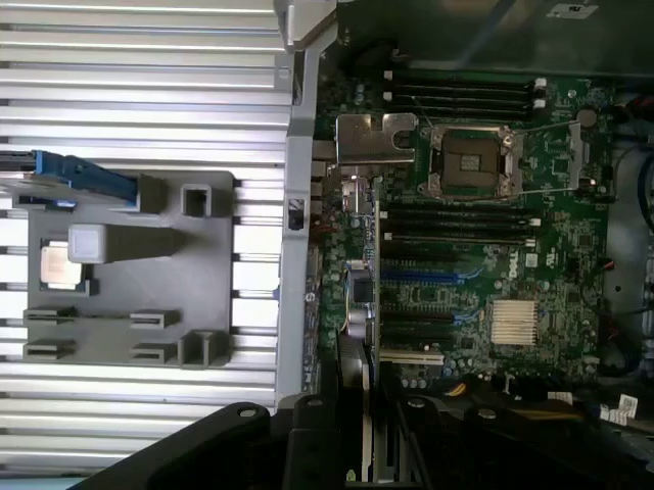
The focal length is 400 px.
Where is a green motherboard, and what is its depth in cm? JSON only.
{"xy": [471, 259], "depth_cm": 40.3}
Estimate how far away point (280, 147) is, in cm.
42.6
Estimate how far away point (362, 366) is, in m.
0.14
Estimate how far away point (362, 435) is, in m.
0.13
